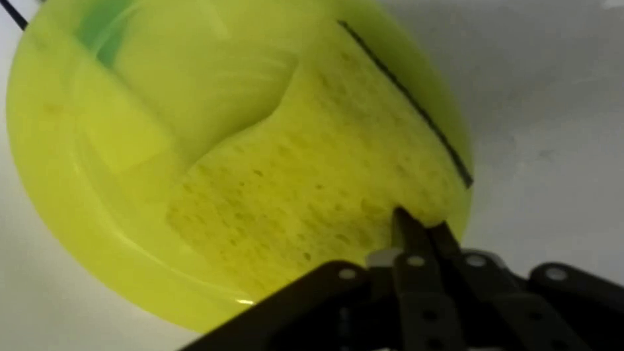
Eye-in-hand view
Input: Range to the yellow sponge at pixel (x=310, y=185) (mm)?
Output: 170
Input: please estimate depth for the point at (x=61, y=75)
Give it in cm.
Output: 19.3
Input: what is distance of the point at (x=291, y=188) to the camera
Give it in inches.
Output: 6.8
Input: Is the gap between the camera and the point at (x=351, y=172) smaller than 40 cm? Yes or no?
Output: Yes
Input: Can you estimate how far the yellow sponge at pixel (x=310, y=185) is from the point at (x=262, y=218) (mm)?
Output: 25
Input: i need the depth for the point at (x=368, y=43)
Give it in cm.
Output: 17.1
